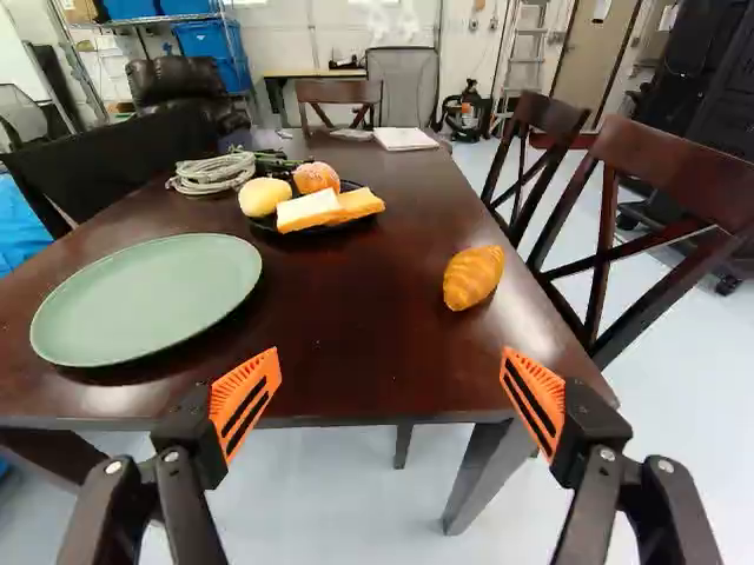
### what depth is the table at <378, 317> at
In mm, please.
334 mm

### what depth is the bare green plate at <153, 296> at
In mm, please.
348 mm

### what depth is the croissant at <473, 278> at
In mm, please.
336 mm

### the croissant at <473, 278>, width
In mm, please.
72 mm

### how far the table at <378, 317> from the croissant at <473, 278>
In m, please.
0.123 m

